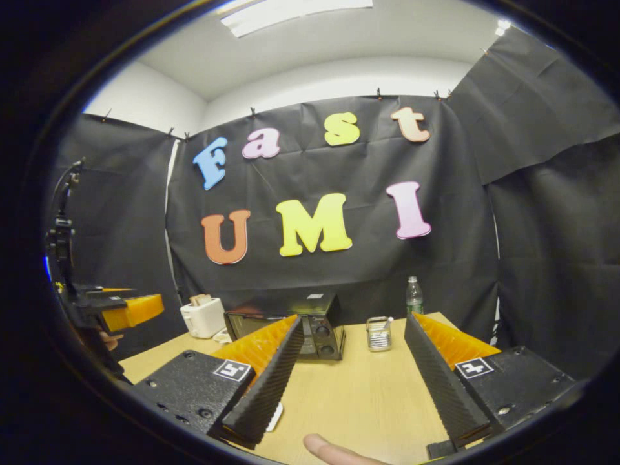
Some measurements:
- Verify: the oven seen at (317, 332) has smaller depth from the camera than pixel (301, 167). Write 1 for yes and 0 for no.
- 1
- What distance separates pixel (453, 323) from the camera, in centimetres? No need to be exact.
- 72 cm
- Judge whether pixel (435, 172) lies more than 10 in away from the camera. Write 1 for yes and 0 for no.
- 1
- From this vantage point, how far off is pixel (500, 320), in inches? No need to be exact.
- 24 in
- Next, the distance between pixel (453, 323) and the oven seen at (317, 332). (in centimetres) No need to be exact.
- 72 cm
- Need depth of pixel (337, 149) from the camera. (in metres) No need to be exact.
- 1.00 m
